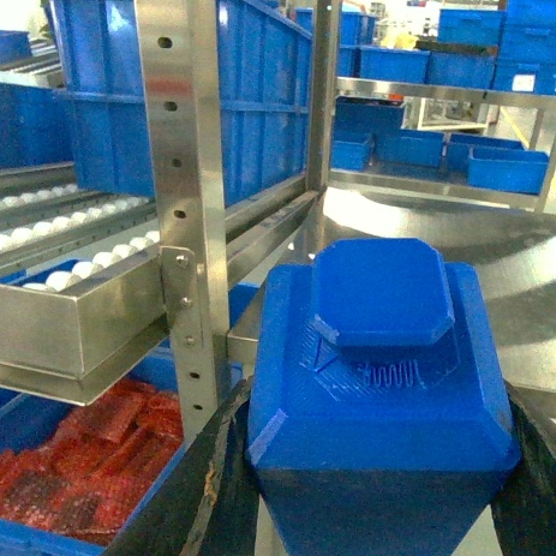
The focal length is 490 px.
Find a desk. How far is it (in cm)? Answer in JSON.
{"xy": [554, 292], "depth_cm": 71.1}
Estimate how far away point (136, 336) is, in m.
0.472
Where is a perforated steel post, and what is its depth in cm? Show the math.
Pixel: (187, 207)
Edge pixels: (158, 216), (224, 213)
Size in the image = √((224 - 158)² + (216 - 213)²) = 66 px
True size ≈ 6.3 cm
Distance = focal length · true size / size in the image = 490 · 6.3 / 66 = 46.8 cm
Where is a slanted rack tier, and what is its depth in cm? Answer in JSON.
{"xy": [39, 316], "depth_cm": 38.2}
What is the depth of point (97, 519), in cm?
72.0
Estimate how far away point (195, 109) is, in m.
0.412
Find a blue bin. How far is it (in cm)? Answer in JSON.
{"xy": [1, 524], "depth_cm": 60.8}
